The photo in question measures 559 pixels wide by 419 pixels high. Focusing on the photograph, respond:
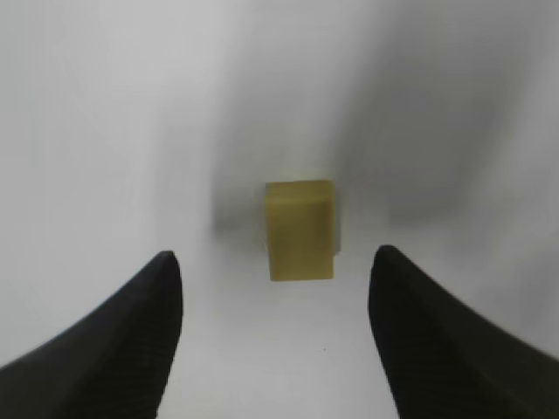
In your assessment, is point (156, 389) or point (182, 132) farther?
point (182, 132)

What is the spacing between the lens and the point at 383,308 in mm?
108

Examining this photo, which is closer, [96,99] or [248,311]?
[96,99]

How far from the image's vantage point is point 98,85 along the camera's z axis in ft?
0.389

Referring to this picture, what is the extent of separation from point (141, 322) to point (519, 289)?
0.132 metres

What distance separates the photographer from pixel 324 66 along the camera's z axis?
11.6 centimetres

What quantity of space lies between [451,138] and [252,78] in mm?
60

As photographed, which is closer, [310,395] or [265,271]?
[265,271]

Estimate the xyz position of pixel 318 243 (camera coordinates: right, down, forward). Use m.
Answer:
(0.011, 0.016, 0.132)

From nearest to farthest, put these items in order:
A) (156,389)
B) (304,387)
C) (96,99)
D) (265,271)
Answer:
(156,389) < (96,99) < (265,271) < (304,387)

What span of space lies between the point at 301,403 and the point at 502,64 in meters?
0.154

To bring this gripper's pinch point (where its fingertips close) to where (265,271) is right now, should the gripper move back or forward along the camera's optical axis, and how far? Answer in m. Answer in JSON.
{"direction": "forward", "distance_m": 0.030}

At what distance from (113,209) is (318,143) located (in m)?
0.069

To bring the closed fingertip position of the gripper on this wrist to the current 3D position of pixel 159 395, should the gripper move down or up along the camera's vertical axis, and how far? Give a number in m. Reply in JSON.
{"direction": "down", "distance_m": 0.023}

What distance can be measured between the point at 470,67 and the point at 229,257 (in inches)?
3.72

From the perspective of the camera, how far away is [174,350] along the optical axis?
11.3 centimetres

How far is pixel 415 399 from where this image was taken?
9.0 centimetres

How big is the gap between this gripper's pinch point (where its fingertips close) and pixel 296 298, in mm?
39

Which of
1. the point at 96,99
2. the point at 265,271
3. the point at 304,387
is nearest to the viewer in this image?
the point at 96,99

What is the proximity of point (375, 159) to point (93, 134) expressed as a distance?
0.084 meters

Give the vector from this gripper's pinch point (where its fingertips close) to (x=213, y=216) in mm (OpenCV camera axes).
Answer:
(-21, -18, 18)

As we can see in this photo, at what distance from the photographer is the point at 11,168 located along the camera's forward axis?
0.430 ft

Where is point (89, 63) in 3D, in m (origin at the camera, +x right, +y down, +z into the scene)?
(-0.051, -0.035, 0.116)

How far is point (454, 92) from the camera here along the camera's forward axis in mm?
120

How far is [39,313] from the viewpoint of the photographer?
161mm

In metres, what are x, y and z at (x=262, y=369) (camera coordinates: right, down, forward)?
(-0.008, 0.073, 0.177)

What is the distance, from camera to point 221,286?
6.08 inches
